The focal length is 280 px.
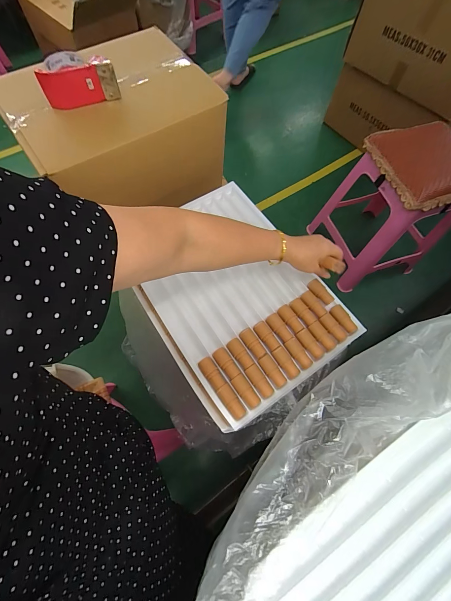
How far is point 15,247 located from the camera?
149 millimetres

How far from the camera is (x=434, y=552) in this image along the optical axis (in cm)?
28.6

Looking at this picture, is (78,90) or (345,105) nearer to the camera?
(78,90)

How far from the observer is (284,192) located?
1354 millimetres

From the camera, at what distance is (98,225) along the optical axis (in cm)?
21.0

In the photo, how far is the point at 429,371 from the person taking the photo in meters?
0.30

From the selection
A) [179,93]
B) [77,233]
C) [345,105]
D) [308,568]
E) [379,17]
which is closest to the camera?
[77,233]

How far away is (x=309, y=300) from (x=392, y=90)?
1225 millimetres

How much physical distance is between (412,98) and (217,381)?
1.42 m

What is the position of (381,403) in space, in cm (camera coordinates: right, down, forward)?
(15.8, 10.4, 27.8)

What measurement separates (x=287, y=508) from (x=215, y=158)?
28.46 inches

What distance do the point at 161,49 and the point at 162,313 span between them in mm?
739

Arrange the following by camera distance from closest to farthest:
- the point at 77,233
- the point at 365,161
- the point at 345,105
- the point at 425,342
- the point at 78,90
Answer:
the point at 77,233 → the point at 425,342 → the point at 78,90 → the point at 365,161 → the point at 345,105

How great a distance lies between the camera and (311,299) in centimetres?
54.0

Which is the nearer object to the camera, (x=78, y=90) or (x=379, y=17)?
(x=78, y=90)

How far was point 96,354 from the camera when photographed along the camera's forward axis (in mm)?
1021

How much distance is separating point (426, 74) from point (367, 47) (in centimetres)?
27.8

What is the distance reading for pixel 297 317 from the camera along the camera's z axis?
522mm

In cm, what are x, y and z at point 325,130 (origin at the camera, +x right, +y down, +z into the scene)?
(55.8, -94.8, 154.2)

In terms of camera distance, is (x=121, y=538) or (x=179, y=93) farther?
(x=179, y=93)

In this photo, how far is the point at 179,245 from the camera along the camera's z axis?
12.29 inches

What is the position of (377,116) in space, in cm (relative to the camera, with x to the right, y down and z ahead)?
(72.1, -87.1, 130.4)

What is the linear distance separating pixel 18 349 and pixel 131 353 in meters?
0.89
